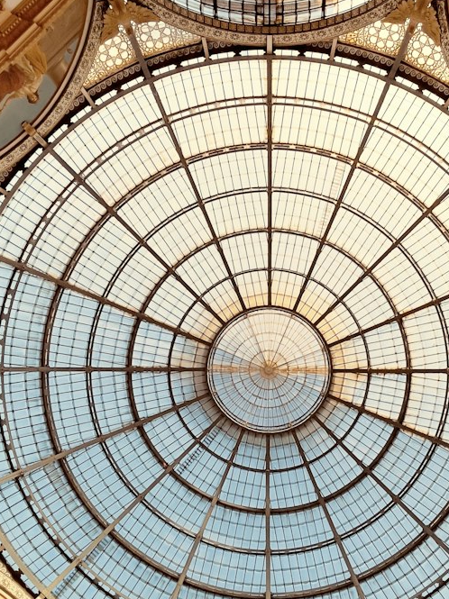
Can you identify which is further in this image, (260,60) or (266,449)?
(266,449)

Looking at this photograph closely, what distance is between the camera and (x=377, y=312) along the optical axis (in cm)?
2820

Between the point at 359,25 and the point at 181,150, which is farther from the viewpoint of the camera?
the point at 181,150

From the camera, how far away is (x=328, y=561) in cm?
2850

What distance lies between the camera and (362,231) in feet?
90.0

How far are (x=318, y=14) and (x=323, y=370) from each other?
38.7ft

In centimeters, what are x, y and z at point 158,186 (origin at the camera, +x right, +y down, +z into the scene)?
(-205, -352, 2667)

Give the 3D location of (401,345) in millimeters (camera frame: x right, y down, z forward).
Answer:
(6007, 1570, 27958)

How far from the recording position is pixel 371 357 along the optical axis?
28.5 metres

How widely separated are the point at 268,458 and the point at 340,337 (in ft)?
16.8

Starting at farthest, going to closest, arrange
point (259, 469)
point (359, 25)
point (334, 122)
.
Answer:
point (259, 469)
point (334, 122)
point (359, 25)

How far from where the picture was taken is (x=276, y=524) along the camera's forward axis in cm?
2937

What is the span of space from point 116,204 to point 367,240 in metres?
8.18

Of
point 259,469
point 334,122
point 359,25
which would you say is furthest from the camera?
point 259,469

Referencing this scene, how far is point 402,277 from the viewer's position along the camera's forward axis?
27.3 meters

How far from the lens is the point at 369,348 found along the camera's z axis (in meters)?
28.5

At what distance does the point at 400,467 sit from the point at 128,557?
31.9 ft

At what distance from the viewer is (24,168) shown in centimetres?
2350

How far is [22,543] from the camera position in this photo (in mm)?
25714

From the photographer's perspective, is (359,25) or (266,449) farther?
(266,449)

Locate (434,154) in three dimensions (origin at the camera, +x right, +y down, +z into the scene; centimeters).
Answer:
(617, -423, 2461)

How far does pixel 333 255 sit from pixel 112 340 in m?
7.96

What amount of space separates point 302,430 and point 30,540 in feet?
32.6
